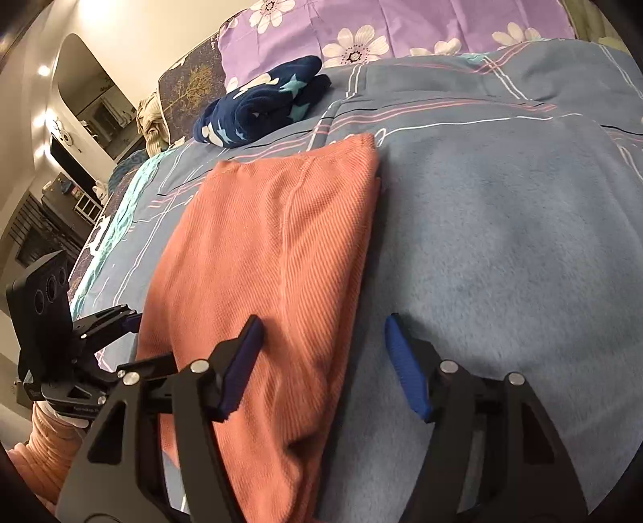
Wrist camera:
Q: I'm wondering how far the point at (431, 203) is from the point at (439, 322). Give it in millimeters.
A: about 70 millimeters
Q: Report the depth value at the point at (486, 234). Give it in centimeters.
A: about 11 centimeters
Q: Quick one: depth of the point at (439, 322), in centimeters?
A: about 10 centimeters
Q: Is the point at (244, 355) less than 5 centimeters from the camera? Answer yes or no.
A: no
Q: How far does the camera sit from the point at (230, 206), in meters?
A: about 0.19 meters
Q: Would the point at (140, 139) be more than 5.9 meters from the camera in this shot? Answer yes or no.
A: no
